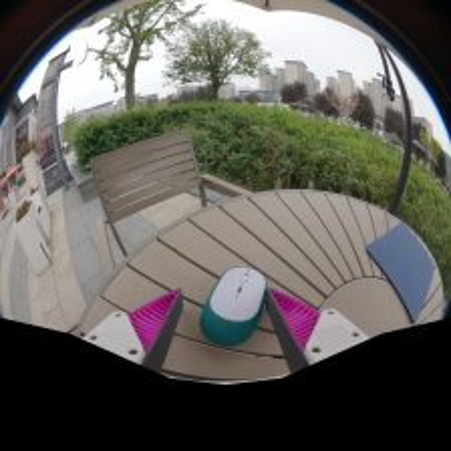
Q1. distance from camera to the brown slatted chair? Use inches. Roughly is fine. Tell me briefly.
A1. Approximately 25 inches.

